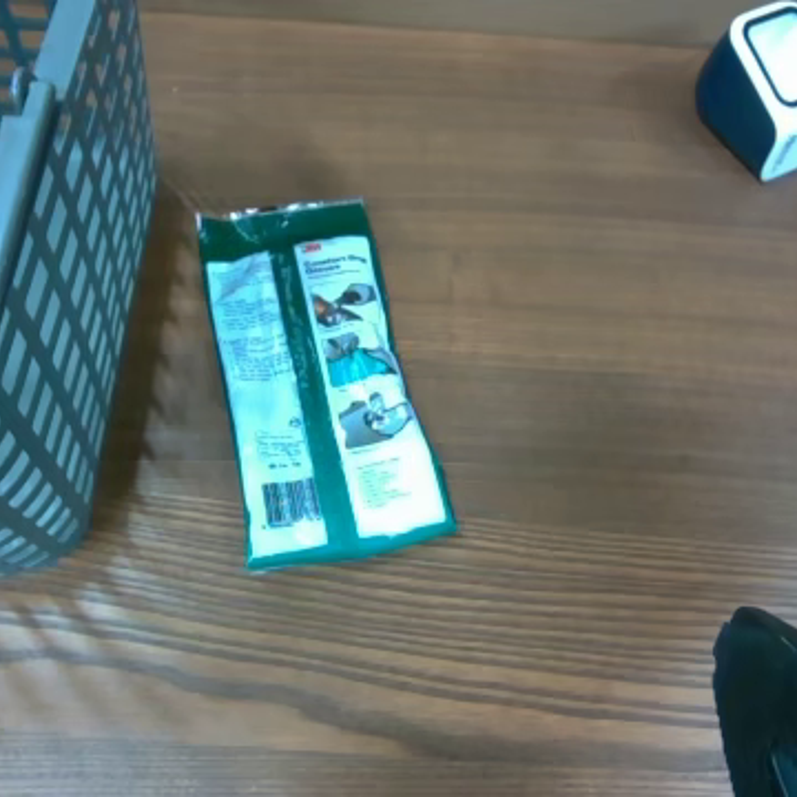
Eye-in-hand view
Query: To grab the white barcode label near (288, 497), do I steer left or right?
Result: left
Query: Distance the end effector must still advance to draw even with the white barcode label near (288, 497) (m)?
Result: about 0.325 meters
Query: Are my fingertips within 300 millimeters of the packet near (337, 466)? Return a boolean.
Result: false
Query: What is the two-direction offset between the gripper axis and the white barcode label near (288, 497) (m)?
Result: left 0.035 meters, then down 0.193 meters
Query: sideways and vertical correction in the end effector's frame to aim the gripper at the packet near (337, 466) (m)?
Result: left 0.004 meters, then down 0.180 meters
